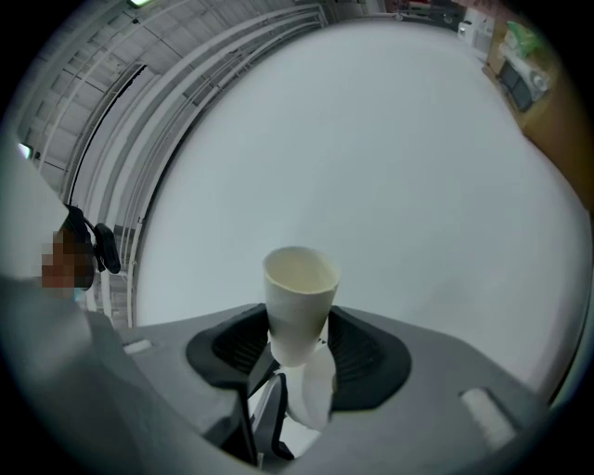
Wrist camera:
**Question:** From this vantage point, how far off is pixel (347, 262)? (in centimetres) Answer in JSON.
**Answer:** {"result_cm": 22.0}

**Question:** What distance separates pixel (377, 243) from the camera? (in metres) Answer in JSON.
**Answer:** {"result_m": 0.207}

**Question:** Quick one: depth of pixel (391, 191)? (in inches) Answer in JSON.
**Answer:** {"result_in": 8.4}

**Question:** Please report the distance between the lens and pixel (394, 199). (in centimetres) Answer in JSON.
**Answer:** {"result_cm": 20.8}

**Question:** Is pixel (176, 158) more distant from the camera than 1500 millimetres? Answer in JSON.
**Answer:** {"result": false}

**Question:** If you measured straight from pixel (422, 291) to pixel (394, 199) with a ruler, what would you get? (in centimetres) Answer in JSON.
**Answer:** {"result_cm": 15.6}

